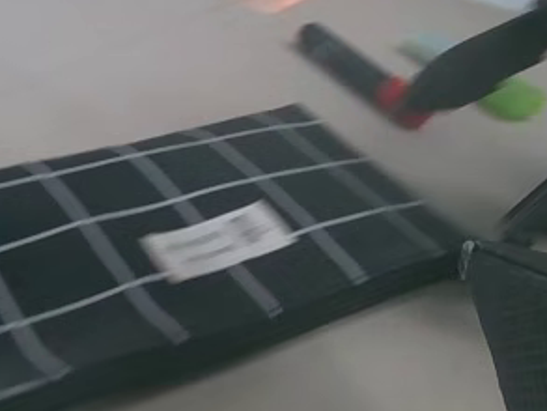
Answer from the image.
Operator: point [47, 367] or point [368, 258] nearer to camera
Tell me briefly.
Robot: Point [47, 367] sits closer.
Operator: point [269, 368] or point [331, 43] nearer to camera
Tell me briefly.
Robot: Point [269, 368] sits closer.
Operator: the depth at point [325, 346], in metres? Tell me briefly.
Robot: Its depth is about 0.255 m.
